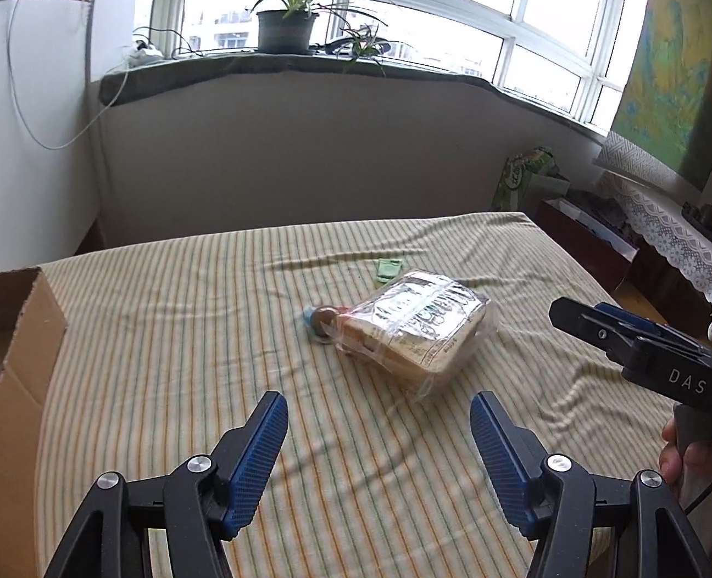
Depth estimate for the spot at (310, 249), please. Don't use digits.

thirty-six centimetres

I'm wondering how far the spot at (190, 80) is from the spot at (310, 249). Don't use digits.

fifty-three centimetres

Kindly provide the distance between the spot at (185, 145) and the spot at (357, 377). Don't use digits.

sixty-six centimetres

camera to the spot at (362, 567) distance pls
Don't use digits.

fourteen centimetres

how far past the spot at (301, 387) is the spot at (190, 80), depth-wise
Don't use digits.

thirty-one centimetres

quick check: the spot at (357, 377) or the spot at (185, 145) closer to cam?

the spot at (357, 377)

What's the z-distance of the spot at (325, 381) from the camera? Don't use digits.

twenty-four centimetres

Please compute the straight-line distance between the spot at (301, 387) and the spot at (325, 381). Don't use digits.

two centimetres

